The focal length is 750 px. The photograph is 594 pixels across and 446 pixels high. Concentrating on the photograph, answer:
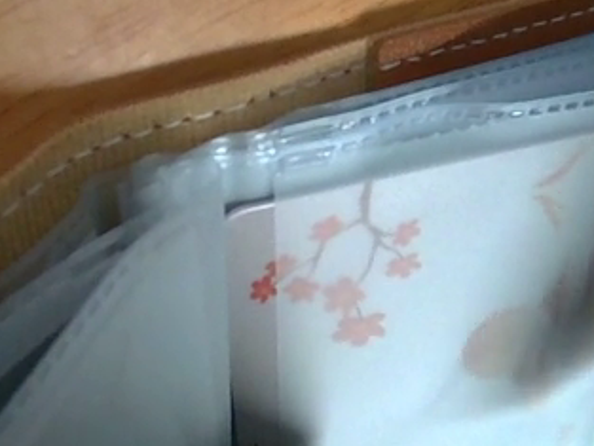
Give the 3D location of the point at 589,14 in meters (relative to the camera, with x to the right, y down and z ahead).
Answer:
(0.034, -0.024, 0.088)

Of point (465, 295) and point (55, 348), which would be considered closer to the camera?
point (55, 348)

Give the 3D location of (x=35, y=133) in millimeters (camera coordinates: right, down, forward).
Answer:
(-22, -7, 61)

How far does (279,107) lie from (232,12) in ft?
0.03

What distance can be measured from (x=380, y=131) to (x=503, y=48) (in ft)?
0.07

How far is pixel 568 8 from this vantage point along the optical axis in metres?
0.09

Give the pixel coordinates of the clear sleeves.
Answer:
[59, 431]

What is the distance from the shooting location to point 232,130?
7.0 cm

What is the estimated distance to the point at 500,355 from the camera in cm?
9.6

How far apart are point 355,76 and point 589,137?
0.03 m

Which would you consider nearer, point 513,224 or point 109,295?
point 109,295

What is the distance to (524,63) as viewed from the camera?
7.9 centimetres

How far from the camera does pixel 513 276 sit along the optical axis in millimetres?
89

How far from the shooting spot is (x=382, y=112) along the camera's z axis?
0.07 metres

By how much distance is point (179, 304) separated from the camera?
70 mm

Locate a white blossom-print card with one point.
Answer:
(439, 336)

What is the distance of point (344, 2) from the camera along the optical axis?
71 millimetres

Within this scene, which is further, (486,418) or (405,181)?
(486,418)

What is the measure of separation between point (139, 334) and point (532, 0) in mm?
56
